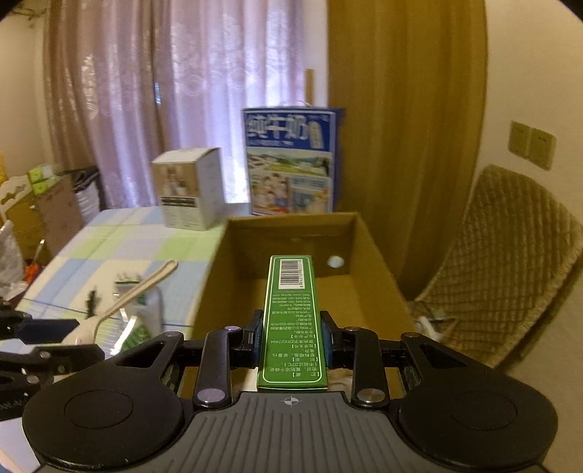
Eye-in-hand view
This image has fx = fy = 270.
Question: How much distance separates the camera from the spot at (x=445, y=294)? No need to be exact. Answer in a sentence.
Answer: From where the picture was taken, the spot at (x=445, y=294) is about 79 centimeters away.

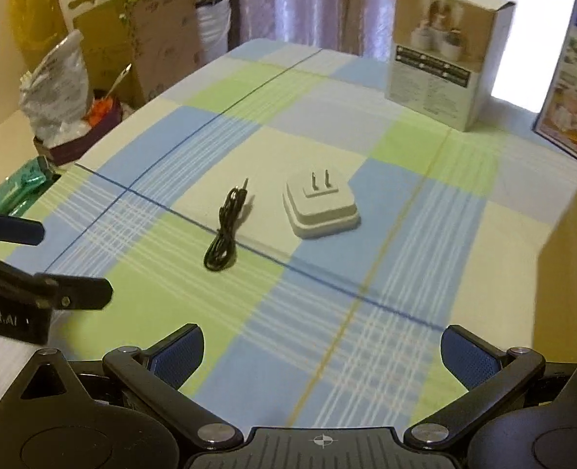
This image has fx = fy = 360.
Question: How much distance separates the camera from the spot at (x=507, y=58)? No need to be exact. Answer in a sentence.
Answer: From where the picture was taken, the spot at (x=507, y=58) is about 103 centimeters away.

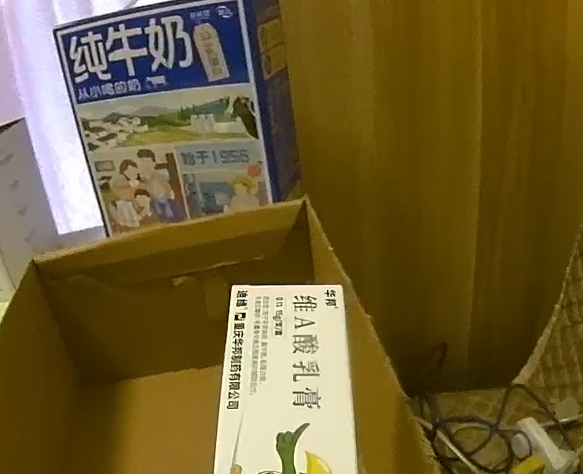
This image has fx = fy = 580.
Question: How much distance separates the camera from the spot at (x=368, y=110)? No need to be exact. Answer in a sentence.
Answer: From where the picture was taken, the spot at (x=368, y=110) is about 75 centimeters away.

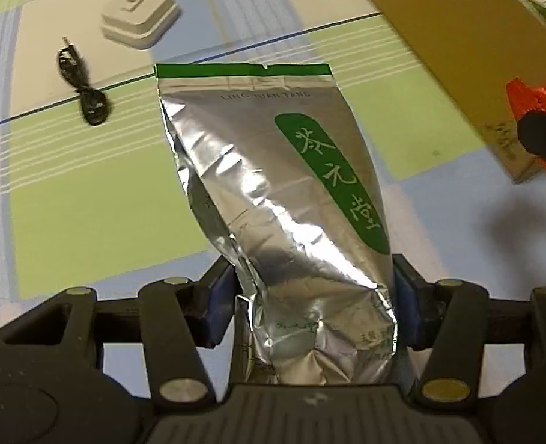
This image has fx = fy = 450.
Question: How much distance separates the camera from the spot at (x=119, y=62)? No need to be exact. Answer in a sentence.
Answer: From where the picture was taken, the spot at (x=119, y=62) is about 38 centimeters away.

